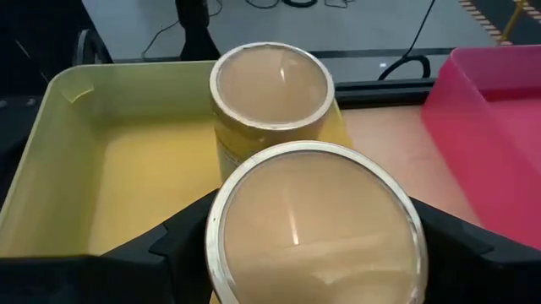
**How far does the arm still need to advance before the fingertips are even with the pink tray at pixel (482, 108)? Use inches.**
Something like 4.2 inches.

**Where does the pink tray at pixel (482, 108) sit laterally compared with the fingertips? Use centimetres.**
Around 14.7 centimetres right.

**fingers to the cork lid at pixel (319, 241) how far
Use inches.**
Close to 1.3 inches.

